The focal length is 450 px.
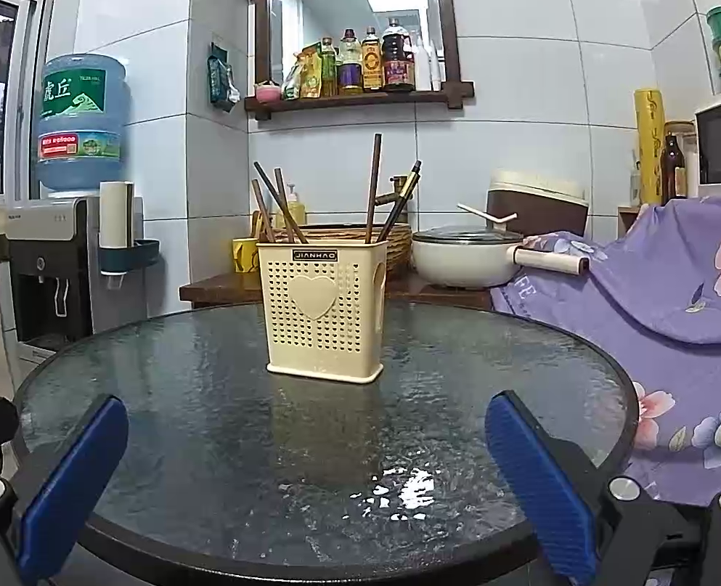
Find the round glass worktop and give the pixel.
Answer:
(232, 450)

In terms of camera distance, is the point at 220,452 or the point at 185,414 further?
the point at 185,414

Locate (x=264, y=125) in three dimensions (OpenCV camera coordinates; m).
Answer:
(-0.332, -0.593, 1.483)

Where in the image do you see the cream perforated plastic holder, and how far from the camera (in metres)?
(323,316), 0.498 metres

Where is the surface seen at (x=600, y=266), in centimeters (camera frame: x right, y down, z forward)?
(52.7, -4.9, 87.4)

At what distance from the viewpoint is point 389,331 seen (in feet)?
2.350

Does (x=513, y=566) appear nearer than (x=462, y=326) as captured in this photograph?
Yes

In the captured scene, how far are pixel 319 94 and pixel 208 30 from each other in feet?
1.370

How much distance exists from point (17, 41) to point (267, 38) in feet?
2.910

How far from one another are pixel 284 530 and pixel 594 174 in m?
1.442

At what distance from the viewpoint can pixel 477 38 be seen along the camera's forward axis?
1.291 m

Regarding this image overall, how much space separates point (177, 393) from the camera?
0.461 meters

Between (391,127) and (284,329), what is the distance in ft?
3.560

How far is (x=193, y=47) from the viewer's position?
109.6 cm

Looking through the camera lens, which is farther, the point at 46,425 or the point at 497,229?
the point at 497,229

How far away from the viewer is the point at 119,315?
1106mm

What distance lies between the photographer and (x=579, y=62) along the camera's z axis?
4.059 feet

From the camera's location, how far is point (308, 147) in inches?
57.91

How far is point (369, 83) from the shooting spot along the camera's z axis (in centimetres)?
131.2
